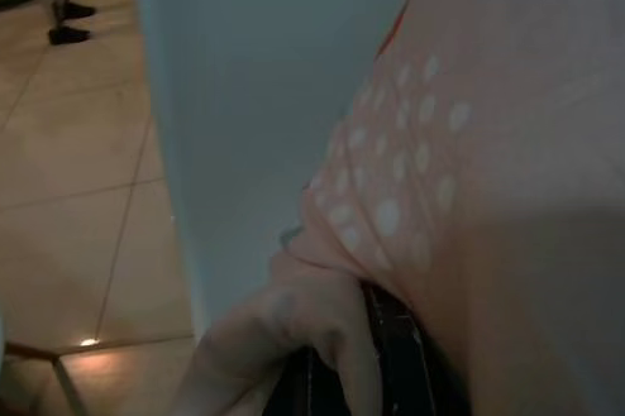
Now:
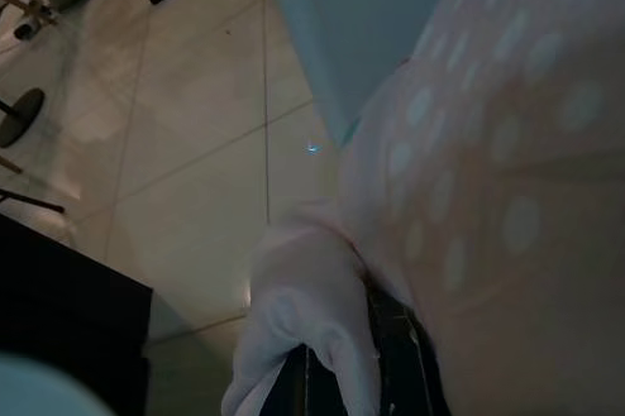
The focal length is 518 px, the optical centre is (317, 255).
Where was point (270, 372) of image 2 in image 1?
on the gripper
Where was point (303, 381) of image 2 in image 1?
on the gripper
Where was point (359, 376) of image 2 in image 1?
moved
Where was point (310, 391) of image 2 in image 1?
on the gripper
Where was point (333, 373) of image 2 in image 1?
on the gripper
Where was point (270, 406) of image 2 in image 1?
on the gripper
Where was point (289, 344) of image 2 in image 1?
on the gripper
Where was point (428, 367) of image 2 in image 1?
on the gripper
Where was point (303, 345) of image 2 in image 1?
on the gripper
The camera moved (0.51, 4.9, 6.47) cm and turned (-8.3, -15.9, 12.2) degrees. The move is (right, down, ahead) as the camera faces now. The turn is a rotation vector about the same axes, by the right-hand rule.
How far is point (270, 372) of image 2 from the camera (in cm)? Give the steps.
Match in image 1: it moves with the camera, so can't triangulate
Depth by eye ≈ 8.8 cm
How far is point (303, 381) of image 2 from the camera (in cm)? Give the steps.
Match in image 1: it moves with the camera, so can't triangulate
Depth by eye ≈ 7.3 cm
